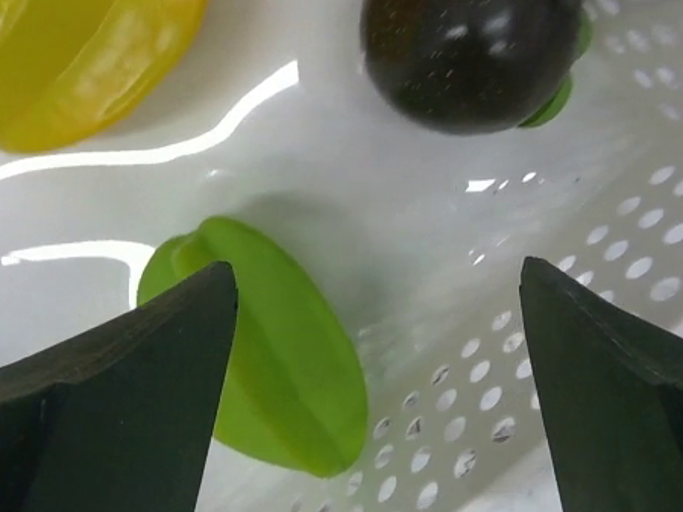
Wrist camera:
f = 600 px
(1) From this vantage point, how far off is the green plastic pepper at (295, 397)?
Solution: 18.2 centimetres
